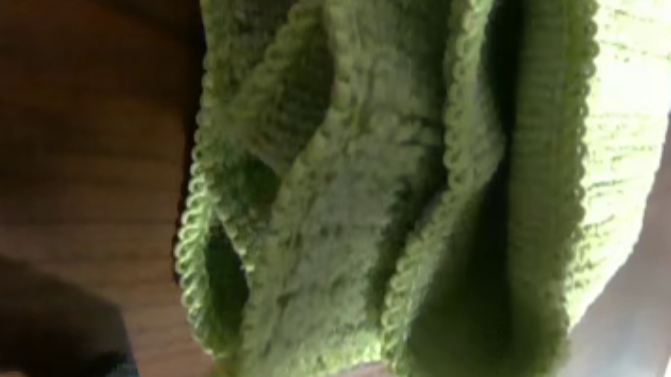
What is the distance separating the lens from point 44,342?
0.309 feet

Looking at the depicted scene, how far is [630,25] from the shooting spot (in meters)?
0.125

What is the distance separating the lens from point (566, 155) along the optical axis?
0.248 feet

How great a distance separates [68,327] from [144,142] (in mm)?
29

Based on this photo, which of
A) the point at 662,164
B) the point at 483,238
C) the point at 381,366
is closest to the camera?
the point at 483,238

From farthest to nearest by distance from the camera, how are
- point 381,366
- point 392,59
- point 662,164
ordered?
point 662,164
point 381,366
point 392,59

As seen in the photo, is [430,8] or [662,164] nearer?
[430,8]

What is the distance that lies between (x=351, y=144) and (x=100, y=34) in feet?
0.137

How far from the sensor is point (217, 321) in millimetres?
105

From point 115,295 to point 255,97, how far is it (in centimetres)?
4.4

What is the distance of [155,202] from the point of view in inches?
3.97

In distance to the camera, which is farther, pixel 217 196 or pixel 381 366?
pixel 381 366

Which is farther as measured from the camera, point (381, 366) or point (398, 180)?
point (381, 366)

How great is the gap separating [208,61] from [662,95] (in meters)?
0.118

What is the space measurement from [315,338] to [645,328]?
1.854ft

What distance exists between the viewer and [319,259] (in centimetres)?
7.2

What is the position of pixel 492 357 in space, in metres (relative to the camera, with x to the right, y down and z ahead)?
(0.022, 0.024, 0.084)

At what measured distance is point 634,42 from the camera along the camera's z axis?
0.128 metres

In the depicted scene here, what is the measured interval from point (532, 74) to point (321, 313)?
4.2cm

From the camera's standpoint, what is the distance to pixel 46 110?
0.084 m

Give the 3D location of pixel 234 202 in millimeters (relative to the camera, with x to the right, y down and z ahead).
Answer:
(-15, 2, 96)

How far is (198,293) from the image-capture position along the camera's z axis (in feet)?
0.345

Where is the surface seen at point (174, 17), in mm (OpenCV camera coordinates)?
(-23, -25, 93)
